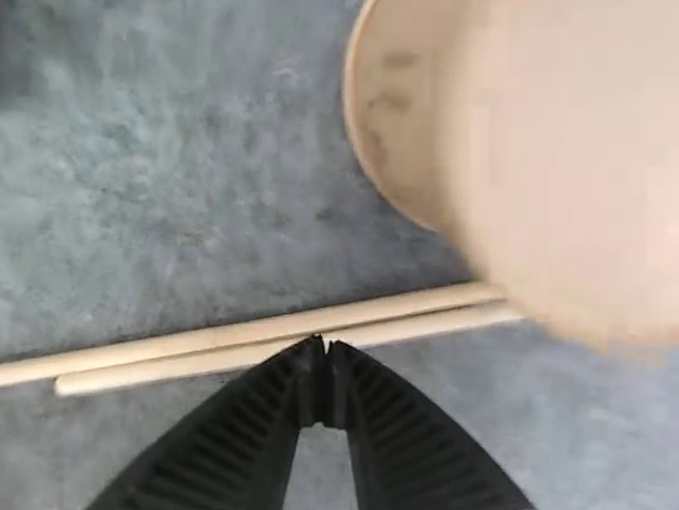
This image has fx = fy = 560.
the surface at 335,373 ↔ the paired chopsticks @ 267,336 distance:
4.5 cm
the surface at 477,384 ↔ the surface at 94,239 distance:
11.8 cm
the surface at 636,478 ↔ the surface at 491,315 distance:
8.3 cm
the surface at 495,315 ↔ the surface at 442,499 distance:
8.7 cm
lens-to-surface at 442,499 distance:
8.4 cm
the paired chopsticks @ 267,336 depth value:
15.7 cm
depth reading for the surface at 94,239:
14.9 cm
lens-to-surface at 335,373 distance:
11.7 cm
